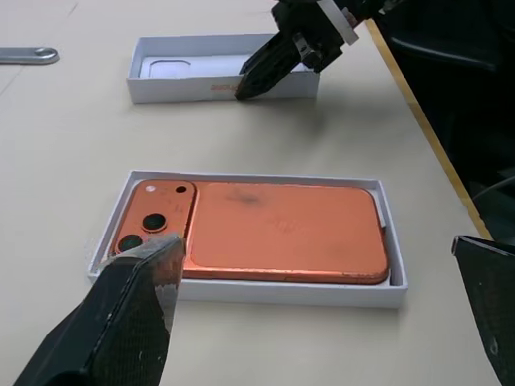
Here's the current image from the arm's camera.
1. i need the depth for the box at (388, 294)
21.8 cm.
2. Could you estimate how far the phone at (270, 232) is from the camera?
24.0 cm.
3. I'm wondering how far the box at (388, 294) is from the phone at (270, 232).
7.7 cm.
